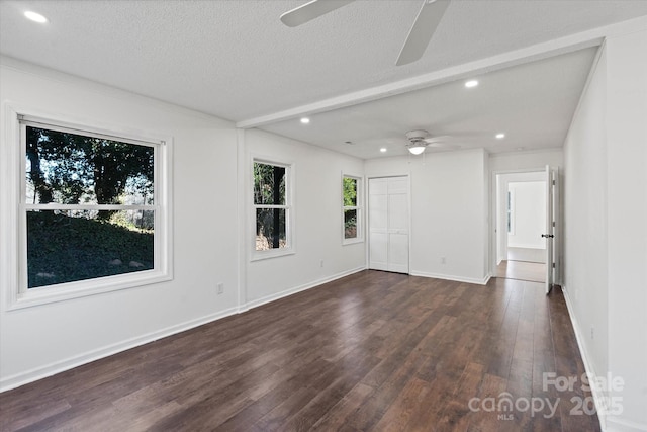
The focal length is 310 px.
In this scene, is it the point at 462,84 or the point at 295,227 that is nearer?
the point at 462,84

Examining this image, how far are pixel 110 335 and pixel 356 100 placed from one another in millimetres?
3277

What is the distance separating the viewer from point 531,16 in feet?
6.16

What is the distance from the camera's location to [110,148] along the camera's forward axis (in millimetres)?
3080

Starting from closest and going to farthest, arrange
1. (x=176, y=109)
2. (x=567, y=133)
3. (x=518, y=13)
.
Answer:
(x=518, y=13) → (x=176, y=109) → (x=567, y=133)

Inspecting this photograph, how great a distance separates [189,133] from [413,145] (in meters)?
2.94

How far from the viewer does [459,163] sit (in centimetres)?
575

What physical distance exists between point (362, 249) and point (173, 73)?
5.17m

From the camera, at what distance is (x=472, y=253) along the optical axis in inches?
223

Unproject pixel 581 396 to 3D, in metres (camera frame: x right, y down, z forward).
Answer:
(1.88, 1.31, 2.26)

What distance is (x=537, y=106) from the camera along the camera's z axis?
3.39 metres

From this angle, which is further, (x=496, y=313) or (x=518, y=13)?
(x=496, y=313)

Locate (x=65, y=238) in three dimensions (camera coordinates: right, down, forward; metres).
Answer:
(-2.32, 0.20, 2.78)

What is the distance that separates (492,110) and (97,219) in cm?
431

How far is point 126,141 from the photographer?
124 inches

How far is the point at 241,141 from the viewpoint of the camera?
418 cm

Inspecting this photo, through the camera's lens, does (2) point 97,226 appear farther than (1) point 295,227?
No

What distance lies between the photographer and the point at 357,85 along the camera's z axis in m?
2.93

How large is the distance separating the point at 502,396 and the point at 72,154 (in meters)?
4.09

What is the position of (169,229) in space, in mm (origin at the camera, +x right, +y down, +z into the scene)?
(-1686, 144, 3389)

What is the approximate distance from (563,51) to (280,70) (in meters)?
2.08

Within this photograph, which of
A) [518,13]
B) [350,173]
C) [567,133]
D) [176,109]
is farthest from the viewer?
[350,173]

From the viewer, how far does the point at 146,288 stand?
3209mm
